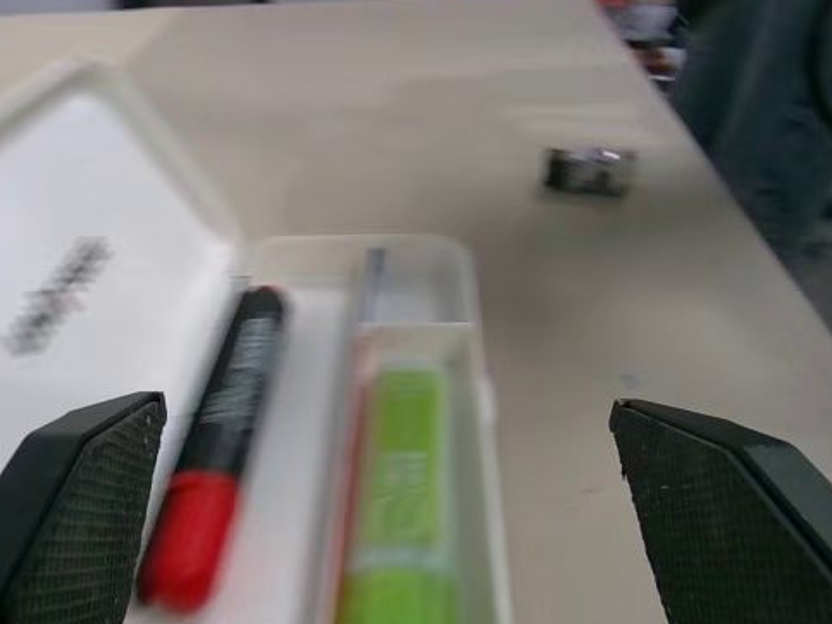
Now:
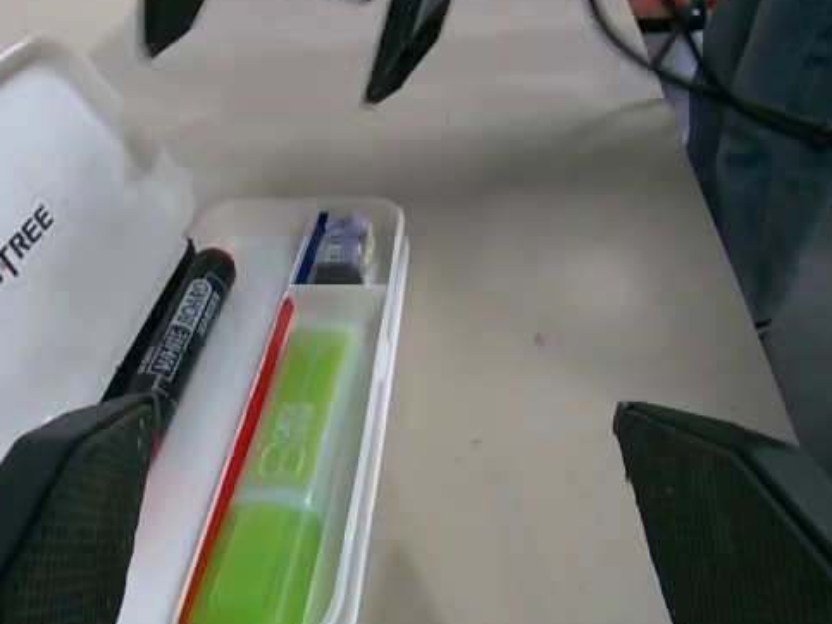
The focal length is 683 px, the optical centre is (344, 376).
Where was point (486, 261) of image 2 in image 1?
[563, 295]
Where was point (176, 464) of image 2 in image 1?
[262, 526]
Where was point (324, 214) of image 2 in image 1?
[380, 252]
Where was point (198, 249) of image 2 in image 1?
[249, 287]
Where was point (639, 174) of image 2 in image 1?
[698, 208]
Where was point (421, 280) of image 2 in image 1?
[498, 316]
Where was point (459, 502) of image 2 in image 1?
[605, 556]
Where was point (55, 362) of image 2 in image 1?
hidden
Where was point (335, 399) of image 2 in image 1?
[440, 444]
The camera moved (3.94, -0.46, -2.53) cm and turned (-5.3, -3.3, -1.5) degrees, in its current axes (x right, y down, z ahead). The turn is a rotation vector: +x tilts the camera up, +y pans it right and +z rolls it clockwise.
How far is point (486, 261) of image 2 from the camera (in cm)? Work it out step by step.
Same point in image 1: (563, 295)
Lens distortion: small
Without the rotation = (563, 295) rotated by (5.3, 3.3, 1.5) degrees = (614, 234)
Shift in x = 614 - 486 = 128 px
Pixels from centre = 614 - 344 = 270 px
Depth = (focal length * move right - pixels from centre * move ahead) / shift = (683 * 3.94 - 270 * (-2.53)) / 128 = (2691.02 - (-683.1)) / 128 = 3374.12 / 128 = 26.4 cm
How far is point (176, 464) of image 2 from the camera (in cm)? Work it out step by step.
Same point in image 1: (262, 526)
Lens distortion: small
Without the rotation = (262, 526) rotated by (5.3, 3.3, 1.5) degrees = (300, 459)
Shift in x = 300 - 176 = 124 px
Pixels from centre = 300 - 344 = -44 px
Depth = (focal length * move right - pixels from centre * move ahead) / shift = (683 * 3.94 - (-44) * (-2.53)) / 124 = (2691.02 - 111.32) / 124 = 2579.7 / 124 = 20.8 cm
